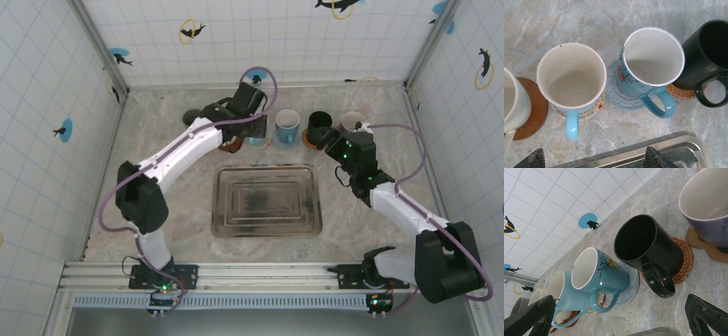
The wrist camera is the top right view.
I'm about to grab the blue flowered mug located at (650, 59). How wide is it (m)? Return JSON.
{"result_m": 0.078}
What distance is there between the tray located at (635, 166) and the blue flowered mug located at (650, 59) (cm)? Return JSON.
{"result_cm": 18.0}
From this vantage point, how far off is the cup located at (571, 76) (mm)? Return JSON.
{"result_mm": 300}
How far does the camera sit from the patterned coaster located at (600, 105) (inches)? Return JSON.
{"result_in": 11.6}
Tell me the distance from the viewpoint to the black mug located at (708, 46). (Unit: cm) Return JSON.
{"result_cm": 28.3}
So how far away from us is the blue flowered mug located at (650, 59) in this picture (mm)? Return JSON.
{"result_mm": 266}
